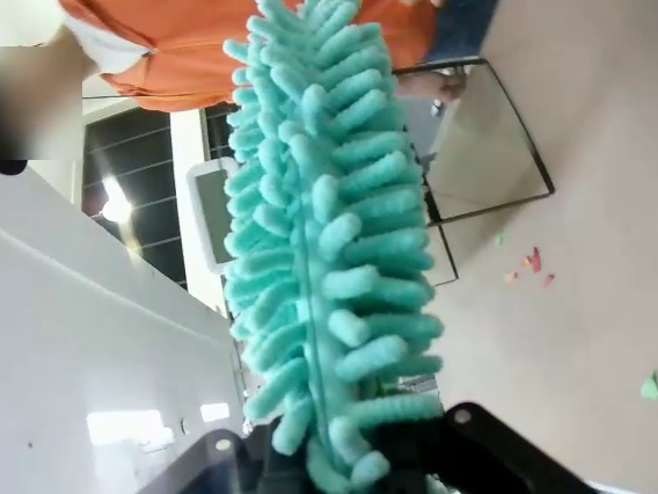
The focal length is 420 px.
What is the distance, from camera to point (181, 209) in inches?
208.90

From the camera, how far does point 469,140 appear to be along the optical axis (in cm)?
61.0

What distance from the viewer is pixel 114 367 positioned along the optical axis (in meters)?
2.493

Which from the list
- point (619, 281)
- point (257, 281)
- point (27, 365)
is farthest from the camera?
point (27, 365)

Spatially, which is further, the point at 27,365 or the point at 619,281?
the point at 27,365

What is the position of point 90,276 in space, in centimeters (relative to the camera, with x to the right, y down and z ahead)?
(-161.6, 20.3, 250.3)

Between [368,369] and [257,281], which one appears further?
[257,281]

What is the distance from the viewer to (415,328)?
10.7cm

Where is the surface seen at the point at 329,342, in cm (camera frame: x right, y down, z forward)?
(0.0, 2.4, 10.3)

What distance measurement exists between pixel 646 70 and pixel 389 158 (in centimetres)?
29.4

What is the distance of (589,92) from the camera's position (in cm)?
32.1

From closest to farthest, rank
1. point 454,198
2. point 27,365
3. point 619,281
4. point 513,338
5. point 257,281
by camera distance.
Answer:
1. point 257,281
2. point 619,281
3. point 513,338
4. point 454,198
5. point 27,365

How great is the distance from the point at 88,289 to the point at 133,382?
75.7cm

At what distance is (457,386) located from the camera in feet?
3.182

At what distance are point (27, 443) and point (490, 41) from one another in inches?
87.45

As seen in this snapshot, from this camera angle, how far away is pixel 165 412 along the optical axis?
118.79 inches

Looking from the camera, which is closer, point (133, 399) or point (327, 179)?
point (327, 179)

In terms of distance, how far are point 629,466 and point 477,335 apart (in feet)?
1.448

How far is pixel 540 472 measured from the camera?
7.5cm

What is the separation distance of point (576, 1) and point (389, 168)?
1.130ft

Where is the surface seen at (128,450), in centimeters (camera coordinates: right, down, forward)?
(-131.2, 133.5, 227.5)

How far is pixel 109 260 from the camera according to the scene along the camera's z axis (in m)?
2.839

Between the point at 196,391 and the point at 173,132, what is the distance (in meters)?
3.568
